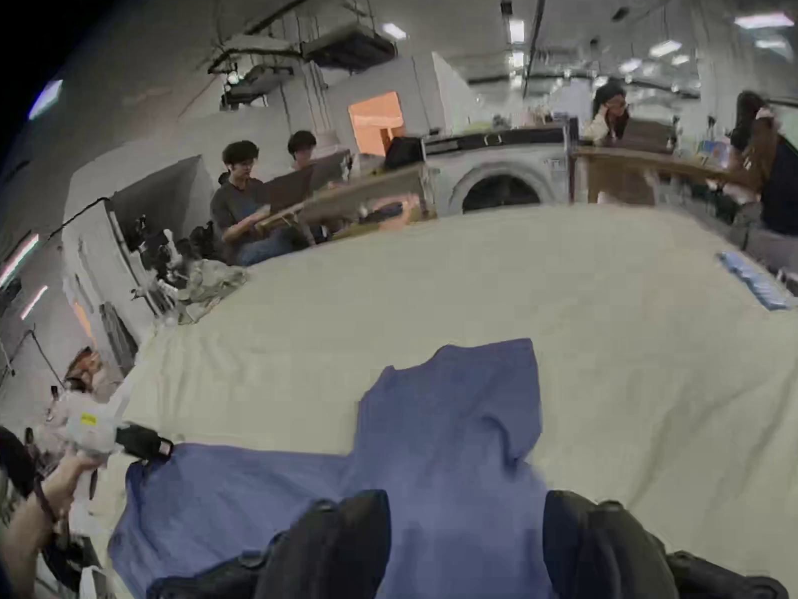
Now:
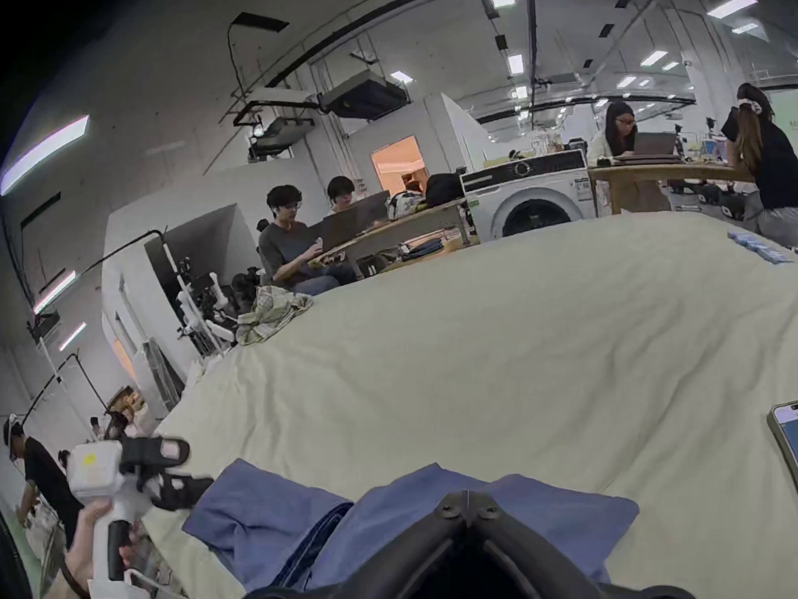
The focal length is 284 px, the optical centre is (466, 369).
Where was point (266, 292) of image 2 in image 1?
[198, 268]
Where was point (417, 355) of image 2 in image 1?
[301, 397]
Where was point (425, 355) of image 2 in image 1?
[308, 399]
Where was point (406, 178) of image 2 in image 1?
[384, 133]
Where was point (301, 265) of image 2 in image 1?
[249, 227]
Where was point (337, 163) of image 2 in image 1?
[311, 113]
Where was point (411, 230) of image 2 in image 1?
[367, 195]
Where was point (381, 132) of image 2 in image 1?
[362, 85]
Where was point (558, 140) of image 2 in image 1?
[539, 112]
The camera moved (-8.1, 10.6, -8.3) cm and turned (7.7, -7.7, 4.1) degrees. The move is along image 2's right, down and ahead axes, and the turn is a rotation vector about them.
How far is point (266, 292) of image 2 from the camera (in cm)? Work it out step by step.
Same point in image 1: (198, 268)
Lens distortion: too large to triangulate
Estimated depth ~ 88.7 cm
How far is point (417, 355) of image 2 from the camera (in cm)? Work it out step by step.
Same point in image 1: (301, 397)
Lens distortion: too large to triangulate
Estimated depth ~ 39.7 cm
